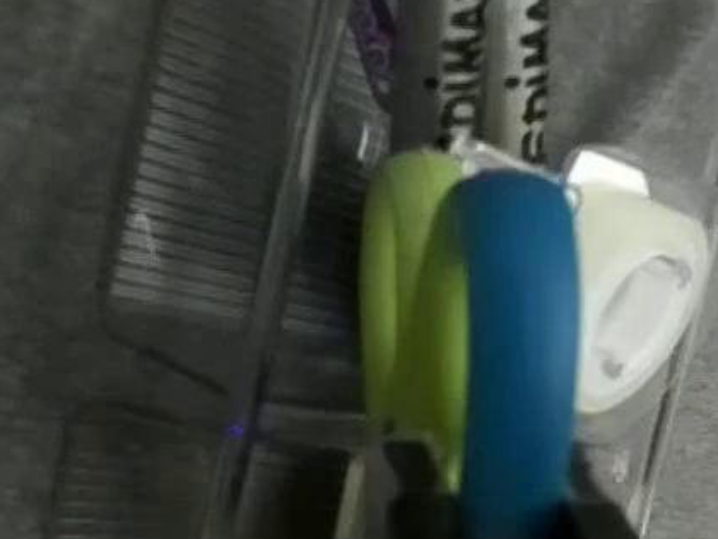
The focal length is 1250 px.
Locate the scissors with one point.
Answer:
(517, 360)

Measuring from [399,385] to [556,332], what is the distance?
3.3 cm

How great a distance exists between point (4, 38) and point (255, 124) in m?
0.058

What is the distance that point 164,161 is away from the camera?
0.238 m

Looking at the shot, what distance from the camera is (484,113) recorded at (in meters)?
0.213

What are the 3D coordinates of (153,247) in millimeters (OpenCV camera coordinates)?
(-40, -4, 239)

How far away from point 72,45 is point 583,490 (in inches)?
4.78

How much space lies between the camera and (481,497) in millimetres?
152

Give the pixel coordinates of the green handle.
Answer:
(409, 283)

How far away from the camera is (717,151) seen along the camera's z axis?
15.42 inches

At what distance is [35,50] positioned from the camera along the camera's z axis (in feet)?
0.706

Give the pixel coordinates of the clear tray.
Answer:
(289, 231)

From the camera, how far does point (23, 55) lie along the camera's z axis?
0.214 m

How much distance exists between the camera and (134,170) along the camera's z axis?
234mm

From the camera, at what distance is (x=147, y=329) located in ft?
0.792

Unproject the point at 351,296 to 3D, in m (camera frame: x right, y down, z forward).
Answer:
(-0.002, 0.006, 0.267)

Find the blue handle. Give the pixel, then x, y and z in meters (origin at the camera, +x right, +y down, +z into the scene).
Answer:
(520,257), at (0.019, -0.001, 0.153)

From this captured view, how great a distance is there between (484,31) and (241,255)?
7.3cm
